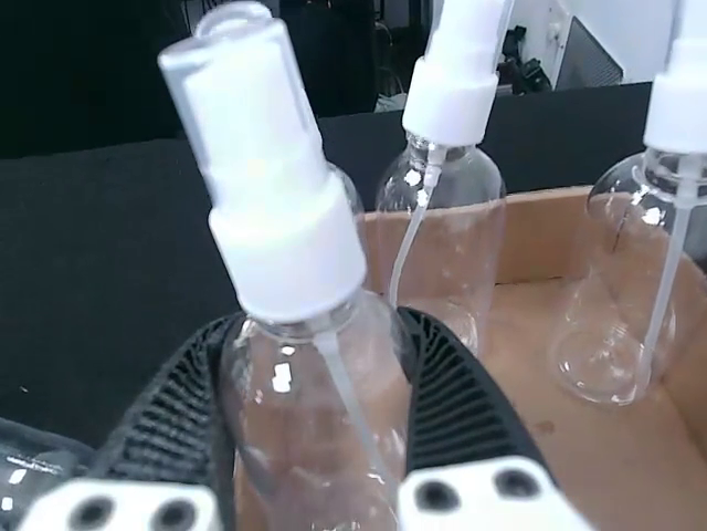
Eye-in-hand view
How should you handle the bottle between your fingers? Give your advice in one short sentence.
Grip its clear body gently but firmly, keeping it upright and not pressing down on the spray top.

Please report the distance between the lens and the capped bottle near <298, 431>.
About 0.104 metres

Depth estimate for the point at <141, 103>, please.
About 0.685 metres

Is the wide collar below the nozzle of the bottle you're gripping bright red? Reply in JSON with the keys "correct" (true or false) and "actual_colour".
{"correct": false, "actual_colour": "white"}

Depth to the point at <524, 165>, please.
About 0.285 metres

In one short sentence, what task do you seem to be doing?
I seem to be moving a clear spray bottle into or out of a cardboard box.

